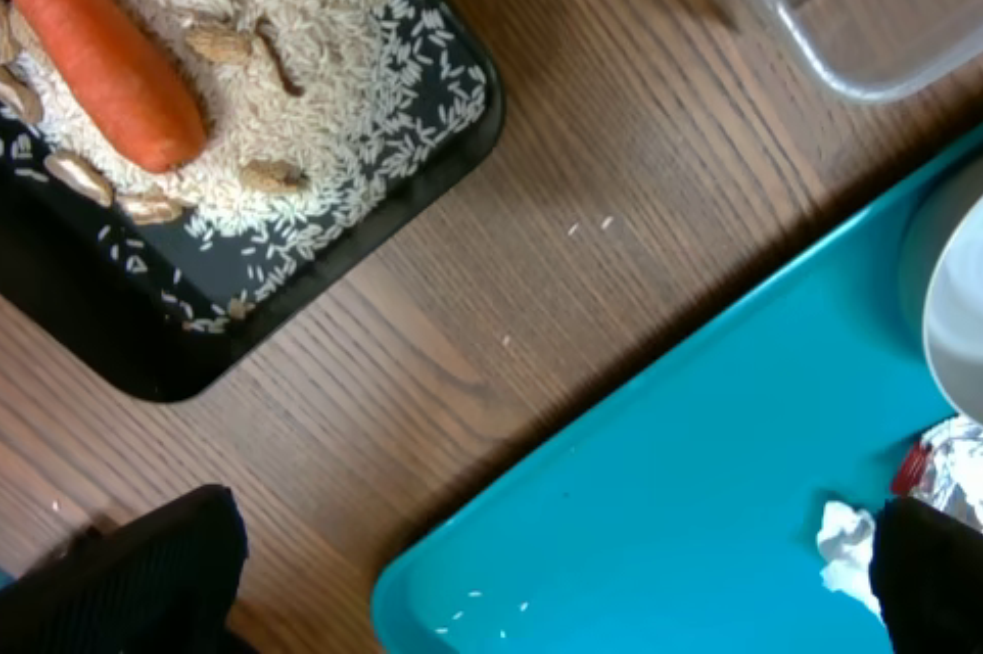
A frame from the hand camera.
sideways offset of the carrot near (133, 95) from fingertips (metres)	0.138 left
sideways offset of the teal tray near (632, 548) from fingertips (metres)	0.035 right
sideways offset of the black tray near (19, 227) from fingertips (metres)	0.202 left
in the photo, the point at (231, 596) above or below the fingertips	below
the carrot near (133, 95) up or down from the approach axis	up
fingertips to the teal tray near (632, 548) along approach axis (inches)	6.4
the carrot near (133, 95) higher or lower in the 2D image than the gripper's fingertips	higher
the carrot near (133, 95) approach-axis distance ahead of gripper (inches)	5.8
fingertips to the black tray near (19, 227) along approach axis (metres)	0.159
